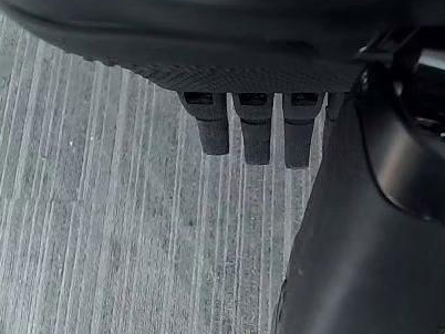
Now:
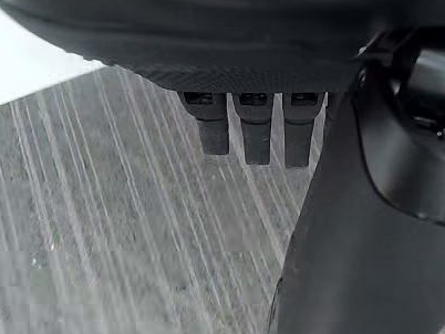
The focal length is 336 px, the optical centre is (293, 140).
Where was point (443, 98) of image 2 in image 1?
on the gripper
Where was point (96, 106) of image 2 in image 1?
hidden
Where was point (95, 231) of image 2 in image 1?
[135, 142]
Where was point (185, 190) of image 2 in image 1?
hidden
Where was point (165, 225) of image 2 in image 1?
[197, 163]
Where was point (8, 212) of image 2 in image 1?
[66, 92]
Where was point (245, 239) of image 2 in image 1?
[260, 206]
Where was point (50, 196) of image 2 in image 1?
[108, 94]
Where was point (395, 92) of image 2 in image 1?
on the gripper
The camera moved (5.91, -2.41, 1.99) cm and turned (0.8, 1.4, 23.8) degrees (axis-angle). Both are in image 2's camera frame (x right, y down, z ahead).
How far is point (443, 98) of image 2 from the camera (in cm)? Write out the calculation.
Same point in image 1: it moves with the camera, so can't triangulate
Depth ≈ 6.3 cm
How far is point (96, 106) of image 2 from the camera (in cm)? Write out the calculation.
Same point in image 1: hidden, so can't triangulate
Depth ≈ 56.7 cm
